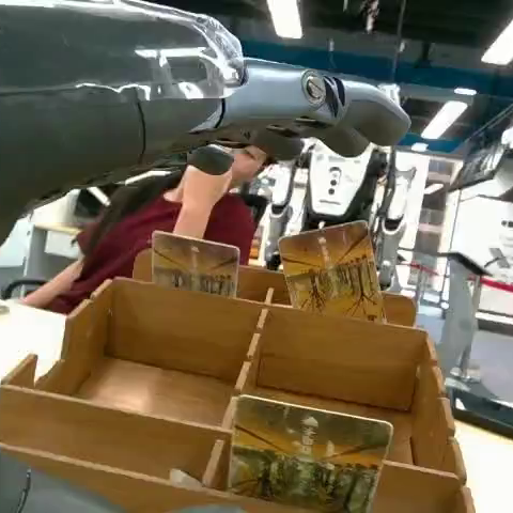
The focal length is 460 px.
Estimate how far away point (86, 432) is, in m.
0.188
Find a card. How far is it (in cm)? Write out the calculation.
Pixel: (308, 454)
Endpoints: (232, 443), (379, 471)
Size in pixels = sqrt((379 - 232)^2 + (471 - 443)^2) = 150 px
True size: about 5.3 cm
Depth = focal length * true size / size in pixels = 460 * 5.3 / 150 = 16.3 cm
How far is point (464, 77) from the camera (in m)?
3.443
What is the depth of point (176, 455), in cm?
18.8
